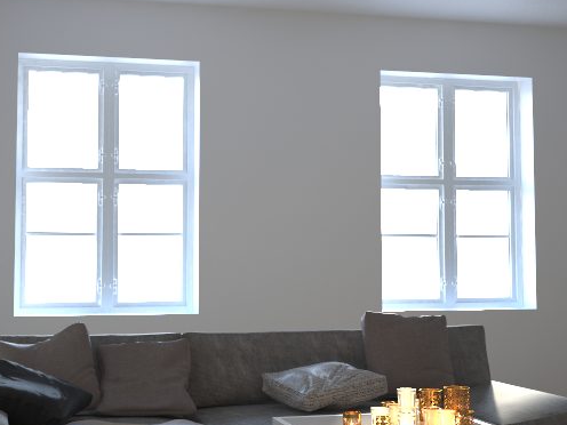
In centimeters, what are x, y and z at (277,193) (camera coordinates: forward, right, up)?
(698, -4, 13)

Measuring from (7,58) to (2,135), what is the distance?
0.50 metres

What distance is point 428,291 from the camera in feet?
24.7

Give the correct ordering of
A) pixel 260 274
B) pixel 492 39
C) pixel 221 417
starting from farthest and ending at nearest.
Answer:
1. pixel 492 39
2. pixel 260 274
3. pixel 221 417

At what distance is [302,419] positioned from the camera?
11.7 feet

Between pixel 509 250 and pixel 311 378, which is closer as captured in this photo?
pixel 311 378

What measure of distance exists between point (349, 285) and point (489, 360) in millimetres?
1198

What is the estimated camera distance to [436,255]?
7.55 m

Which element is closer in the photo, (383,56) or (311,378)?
(311,378)

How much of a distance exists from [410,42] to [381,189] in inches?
42.8

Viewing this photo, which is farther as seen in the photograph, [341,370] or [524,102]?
[524,102]

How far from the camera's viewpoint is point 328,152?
23.3 feet

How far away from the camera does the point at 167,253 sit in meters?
7.01

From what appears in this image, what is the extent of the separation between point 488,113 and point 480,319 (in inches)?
61.9

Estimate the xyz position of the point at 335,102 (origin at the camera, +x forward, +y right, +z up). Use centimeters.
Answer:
(712, 37, 78)

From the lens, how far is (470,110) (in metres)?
7.68

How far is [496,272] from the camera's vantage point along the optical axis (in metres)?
7.68

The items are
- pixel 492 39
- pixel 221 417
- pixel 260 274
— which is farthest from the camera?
pixel 492 39

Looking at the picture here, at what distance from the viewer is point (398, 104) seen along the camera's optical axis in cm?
752

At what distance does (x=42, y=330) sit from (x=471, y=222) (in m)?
3.24

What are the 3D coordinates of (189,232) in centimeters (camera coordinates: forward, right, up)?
(701, -65, -14)

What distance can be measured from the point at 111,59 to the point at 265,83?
107 cm

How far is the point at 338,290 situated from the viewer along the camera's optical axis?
23.2ft
